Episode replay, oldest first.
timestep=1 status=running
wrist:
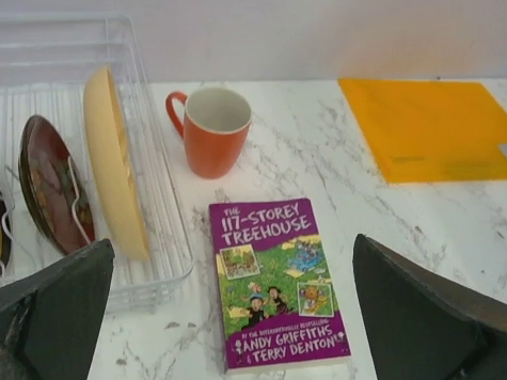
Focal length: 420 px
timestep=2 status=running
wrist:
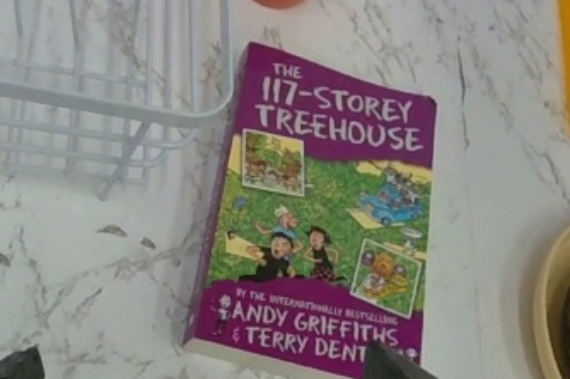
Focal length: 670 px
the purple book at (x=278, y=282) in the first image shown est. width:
5.1 in
